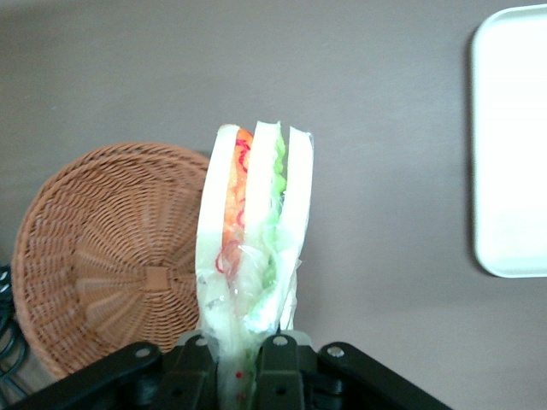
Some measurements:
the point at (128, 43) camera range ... 36.9 centimetres
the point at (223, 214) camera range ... 13.8 centimetres
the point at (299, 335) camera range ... 13.2 centimetres
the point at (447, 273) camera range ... 35.5 centimetres
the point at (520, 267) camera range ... 34.4 centimetres
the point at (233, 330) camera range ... 11.6 centimetres
